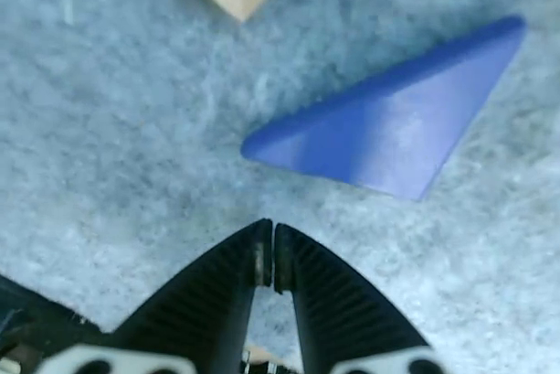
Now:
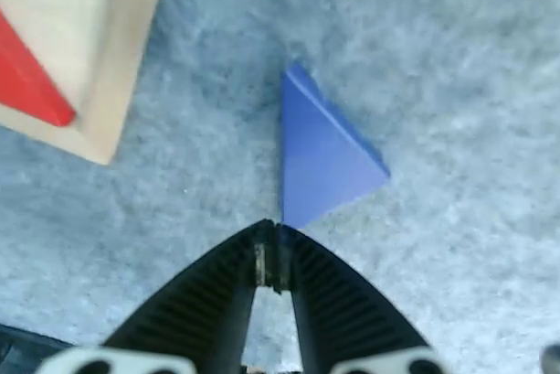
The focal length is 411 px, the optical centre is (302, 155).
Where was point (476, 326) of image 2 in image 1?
[558, 352]
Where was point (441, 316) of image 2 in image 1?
[531, 336]
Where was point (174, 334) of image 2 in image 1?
on the gripper
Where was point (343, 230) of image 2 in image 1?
[493, 210]
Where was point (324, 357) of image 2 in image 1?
on the gripper
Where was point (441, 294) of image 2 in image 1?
[550, 311]
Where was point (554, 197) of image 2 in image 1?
out of view
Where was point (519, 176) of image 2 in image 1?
out of view
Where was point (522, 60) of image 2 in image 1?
out of view
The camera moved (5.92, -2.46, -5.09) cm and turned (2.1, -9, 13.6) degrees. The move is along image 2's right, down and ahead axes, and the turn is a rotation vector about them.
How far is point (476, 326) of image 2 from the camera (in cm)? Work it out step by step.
In image 1: (558, 352)
Lens distortion: small
Without the rotation = (558, 352) rotated by (-2.1, 9, -13.6) degrees = (713, 314)
Parallax in x = 713 - 476 = 237 px
Pixels from centre = 713 - 302 = 411 px
Depth = (focal length * move right - pixels from centre * move ahead) / parallax = (411 * 5.92 - 411 * (-5.09)) / 237 = (2433.12 - (-2091.99)) / 237 = 4525.11 / 237 = 19.1 cm
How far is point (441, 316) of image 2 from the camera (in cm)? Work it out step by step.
In image 1: (531, 336)
Lens distortion: small
Without the rotation = (531, 336) rotated by (-2.1, 9, -13.6) degrees = (674, 302)
Parallax in x = 674 - 441 = 233 px
Pixels from centre = 674 - 302 = 372 px
Depth = (focal length * move right - pixels from centre * move ahead) / parallax = (411 * 5.92 - 372 * (-5.09)) / 233 = (2433.12 - (-1893.48)) / 233 = 4326.6 / 233 = 18.6 cm
